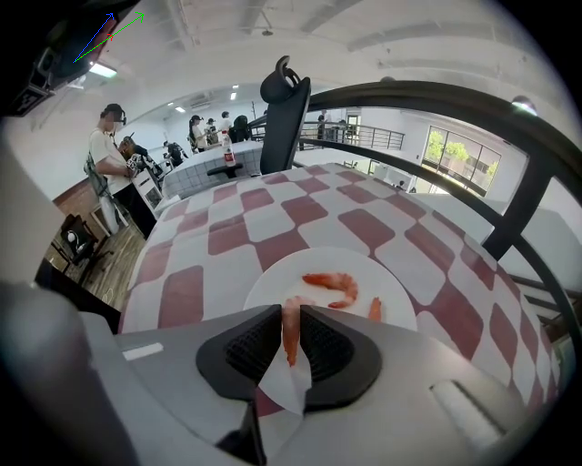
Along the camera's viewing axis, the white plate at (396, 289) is 10.8 cm out.
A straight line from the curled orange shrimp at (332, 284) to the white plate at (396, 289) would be 6.4 cm long.
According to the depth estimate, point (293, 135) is 43.2 cm from the camera.
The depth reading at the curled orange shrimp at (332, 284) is 12.9 cm.
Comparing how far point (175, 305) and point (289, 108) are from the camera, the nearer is point (175, 305).
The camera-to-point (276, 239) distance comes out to 18.8 cm.
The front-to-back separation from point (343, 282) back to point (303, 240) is 5.5 cm.
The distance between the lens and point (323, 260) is 14.3 cm.
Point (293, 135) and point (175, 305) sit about 56.4 cm from each other.
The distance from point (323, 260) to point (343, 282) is 3.1 cm.
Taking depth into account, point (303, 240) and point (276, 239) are 3.6 cm apart.
